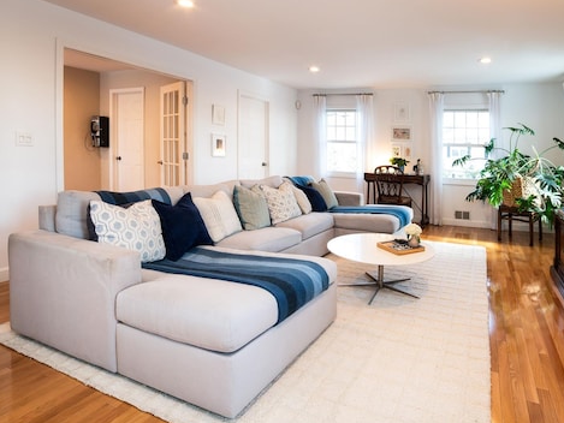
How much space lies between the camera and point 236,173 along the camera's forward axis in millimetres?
6047

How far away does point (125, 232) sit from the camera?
8.01ft

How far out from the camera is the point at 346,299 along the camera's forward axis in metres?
3.07

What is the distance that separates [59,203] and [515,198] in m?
5.23

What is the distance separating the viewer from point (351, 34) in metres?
3.98

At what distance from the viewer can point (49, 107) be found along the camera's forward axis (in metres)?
3.63

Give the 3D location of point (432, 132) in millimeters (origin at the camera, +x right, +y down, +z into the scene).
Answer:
(2584, -1352, 6591)

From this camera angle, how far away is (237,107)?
19.5 feet

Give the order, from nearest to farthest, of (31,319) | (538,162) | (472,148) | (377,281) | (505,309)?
(31,319)
(505,309)
(377,281)
(538,162)
(472,148)

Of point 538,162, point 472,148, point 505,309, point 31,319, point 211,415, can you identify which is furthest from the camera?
point 472,148

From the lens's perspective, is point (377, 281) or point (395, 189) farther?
point (395, 189)

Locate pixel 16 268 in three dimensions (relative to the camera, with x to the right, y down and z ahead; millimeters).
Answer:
(-1536, 329, 2416)

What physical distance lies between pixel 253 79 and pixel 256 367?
5259 mm

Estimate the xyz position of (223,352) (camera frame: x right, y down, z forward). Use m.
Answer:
(-0.24, 0.58, 1.67)

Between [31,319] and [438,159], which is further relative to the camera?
[438,159]

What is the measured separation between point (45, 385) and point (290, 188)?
3.07 m

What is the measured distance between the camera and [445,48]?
4336 millimetres

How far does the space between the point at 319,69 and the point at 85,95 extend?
3.67 m

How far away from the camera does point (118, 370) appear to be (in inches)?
79.6

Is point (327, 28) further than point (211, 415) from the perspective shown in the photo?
Yes

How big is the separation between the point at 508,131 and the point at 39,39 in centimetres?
633

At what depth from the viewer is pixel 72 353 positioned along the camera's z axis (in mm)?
2196

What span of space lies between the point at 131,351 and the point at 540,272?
381cm
